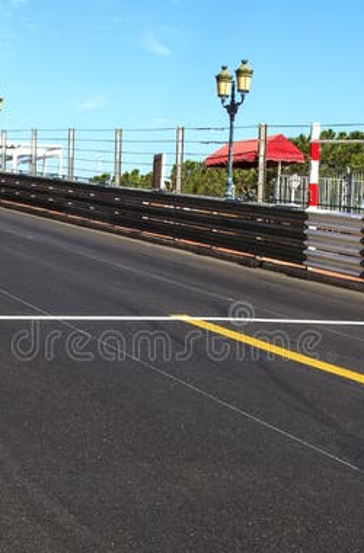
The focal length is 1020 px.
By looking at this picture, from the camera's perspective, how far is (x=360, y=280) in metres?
14.2

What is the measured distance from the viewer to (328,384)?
23.9 feet

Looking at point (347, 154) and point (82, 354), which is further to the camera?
point (347, 154)

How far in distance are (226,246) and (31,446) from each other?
12.2 metres

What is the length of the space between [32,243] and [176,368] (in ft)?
32.8

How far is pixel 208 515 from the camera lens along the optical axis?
4351mm

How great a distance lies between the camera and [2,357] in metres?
7.58

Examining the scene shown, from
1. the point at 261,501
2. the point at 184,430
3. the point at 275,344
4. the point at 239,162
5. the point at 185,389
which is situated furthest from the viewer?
the point at 239,162

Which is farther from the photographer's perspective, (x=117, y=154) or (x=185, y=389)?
(x=117, y=154)

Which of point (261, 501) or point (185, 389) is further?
point (185, 389)

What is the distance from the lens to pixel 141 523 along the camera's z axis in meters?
4.20

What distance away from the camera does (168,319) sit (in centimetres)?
1000

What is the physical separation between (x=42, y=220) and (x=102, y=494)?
1972 cm

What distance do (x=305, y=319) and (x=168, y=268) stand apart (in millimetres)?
4550

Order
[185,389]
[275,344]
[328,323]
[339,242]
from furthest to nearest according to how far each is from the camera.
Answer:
[339,242]
[328,323]
[275,344]
[185,389]

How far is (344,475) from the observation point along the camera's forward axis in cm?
506

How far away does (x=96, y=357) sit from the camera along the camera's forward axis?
25.7 ft

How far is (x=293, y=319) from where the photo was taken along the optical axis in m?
10.6

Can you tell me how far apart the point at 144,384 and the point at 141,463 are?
1883mm

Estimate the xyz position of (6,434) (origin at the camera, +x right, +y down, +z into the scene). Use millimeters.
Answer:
(-946, 852, 5474)

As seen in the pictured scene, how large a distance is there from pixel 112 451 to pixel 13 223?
16.8 meters

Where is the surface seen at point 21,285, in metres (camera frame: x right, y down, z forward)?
(-1.85, 0.11, 11.79)

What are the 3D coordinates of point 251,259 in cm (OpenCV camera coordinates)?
(111, -26, 1647)
